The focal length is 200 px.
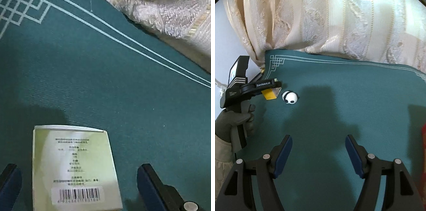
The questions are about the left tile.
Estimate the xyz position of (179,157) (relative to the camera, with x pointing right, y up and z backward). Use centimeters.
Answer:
(7.2, -4.9, -18.0)

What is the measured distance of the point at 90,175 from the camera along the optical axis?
0.10m

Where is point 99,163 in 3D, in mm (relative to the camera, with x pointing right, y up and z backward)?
(-3, -31, -103)

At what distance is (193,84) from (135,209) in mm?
216

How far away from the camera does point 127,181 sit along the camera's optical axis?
14.8 centimetres

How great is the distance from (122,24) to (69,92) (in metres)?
0.14

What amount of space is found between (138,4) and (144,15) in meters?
0.02

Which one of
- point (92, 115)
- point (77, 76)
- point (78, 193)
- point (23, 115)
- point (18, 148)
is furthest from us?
point (77, 76)

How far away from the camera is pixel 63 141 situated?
0.10m

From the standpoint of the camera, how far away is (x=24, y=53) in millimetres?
205

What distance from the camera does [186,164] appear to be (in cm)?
17.6

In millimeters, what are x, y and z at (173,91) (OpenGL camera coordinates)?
(90, 19, -251)

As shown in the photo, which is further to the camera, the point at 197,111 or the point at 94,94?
the point at 197,111

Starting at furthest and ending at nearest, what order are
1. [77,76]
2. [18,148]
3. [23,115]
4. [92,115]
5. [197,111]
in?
[197,111], [77,76], [92,115], [23,115], [18,148]

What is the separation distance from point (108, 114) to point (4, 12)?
0.545 ft

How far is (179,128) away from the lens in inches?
8.14

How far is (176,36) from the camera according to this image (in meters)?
0.27

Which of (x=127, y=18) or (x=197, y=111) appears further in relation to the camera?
(x=127, y=18)

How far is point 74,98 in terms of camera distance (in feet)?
0.62

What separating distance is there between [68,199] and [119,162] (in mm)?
79

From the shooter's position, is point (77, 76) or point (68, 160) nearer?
point (68, 160)

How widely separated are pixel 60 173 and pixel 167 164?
113 mm

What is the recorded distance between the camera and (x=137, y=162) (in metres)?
0.16
